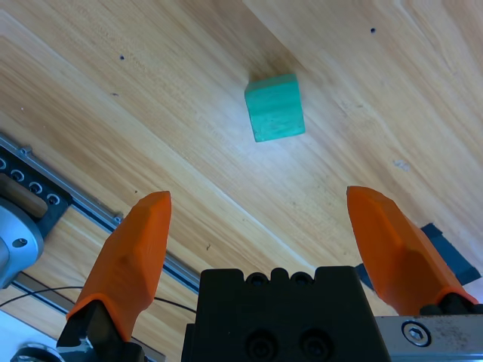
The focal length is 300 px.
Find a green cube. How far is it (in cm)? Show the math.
Position in the image: (272, 98)
Edges: (249, 113), (300, 102)
Span in the image = sqrt((300 - 249)**2 + (113 - 102)**2) = 52 px
True span ~ 3.9 cm
Depth = focal length * true span / span in the image = 300 * 3.9 / 52 = 22.5 cm
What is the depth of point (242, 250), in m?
0.348
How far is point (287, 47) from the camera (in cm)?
23.8
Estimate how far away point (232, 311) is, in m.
0.069
